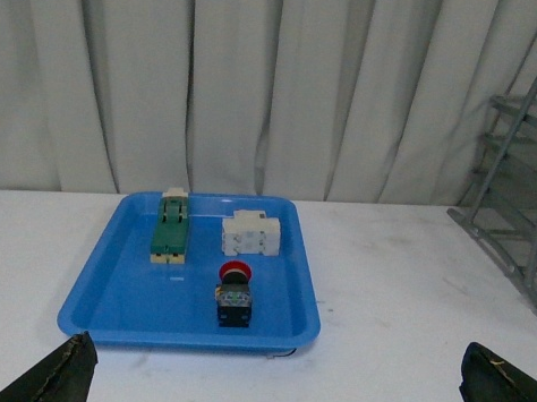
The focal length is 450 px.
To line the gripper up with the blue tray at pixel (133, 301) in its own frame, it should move 4.8 in left and 10.0 in down.
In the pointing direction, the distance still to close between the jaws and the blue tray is 13.6 in.
